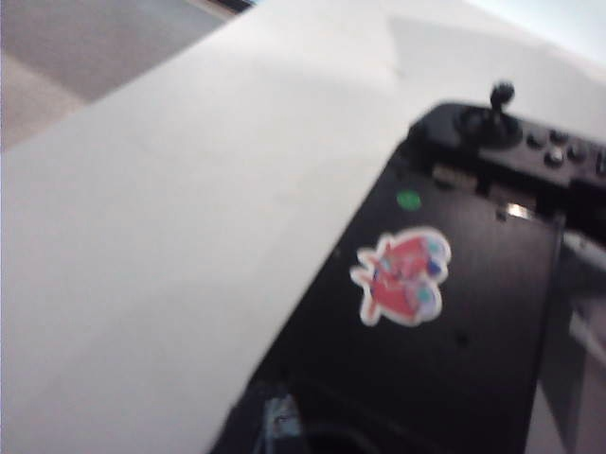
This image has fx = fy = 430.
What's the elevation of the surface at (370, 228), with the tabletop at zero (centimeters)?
Around 2.7 cm.
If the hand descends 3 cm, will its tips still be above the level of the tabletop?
Yes.
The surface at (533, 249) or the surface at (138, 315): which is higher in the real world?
The surface at (533, 249).
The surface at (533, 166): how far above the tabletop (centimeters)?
Around 4.6 cm.
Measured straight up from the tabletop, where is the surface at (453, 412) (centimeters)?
Around 3.0 cm.
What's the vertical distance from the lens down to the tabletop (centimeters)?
Around 16.0 cm.
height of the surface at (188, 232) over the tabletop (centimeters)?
Around 0.0 cm.
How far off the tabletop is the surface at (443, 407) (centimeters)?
Around 3.0 cm.
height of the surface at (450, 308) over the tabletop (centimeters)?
Around 2.9 cm.
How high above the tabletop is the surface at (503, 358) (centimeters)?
Around 3.0 cm.
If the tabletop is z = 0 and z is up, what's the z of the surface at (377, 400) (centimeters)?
Around 3.0 cm.
